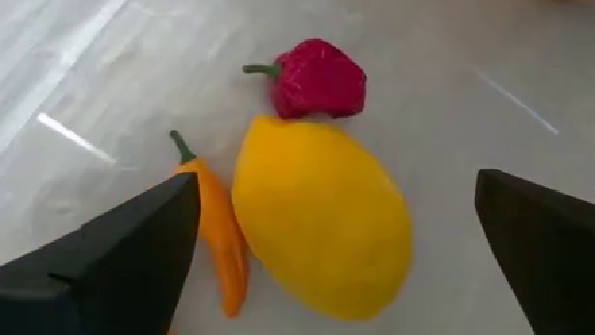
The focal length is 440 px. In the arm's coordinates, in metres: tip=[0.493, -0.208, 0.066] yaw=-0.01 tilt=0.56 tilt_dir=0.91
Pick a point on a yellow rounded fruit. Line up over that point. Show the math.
Yellow rounded fruit: at (316, 196)
Where the gripper would land: (319, 191)
Offset right in the image: about -0.001 m
Offset up in the image: about -0.002 m
Image right, in the arm's axes = (cos(yaw), sin(yaw)) = (cos(-0.01), sin(-0.01)) = (1.000, -0.010)
Image up, in the arm's axes = (-sin(yaw), cos(yaw)) = (0.010, 1.000)
Move = offset right * image right + offset up * image up = -0.001 * (1.000, -0.010) + (-0.002) * (0.010, 1.000) = (-0.001, -0.002) m
Target = tip + move = (0.493, -0.208) + (-0.001, -0.002) = (0.492, -0.210) m
Distance to move = sqrt((-0.001)^2 + (-0.002)^2) = 0.002 m
Already lined up (within 0.02 m)? 0.002 < 0.02, so yes
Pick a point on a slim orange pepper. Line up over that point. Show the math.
Slim orange pepper: at (220, 233)
Where the gripper would land: (319, 191)
Offset right in the image: about -0.021 m
Offset up in the image: about -0.015 m
Image right, in the arm's axes = (cos(yaw), sin(yaw)) = (cos(-0.01), sin(-0.01)) = (1.000, -0.010)
Image up, in the arm's axes = (-sin(yaw), cos(yaw)) = (0.010, 1.000)
Move = offset right * image right + offset up * image up = -0.021 * (1.000, -0.010) + (-0.015) * (0.010, 1.000) = (-0.021, -0.015) m
Target = tip + move = (0.493, -0.208) + (-0.021, -0.015) = (0.472, -0.223) m
Distance to move = sqrt((-0.021)^2 + (-0.015)^2) = 0.026 m
Already lined up (within 0.02 m)? 0.026 >= 0.02, so no
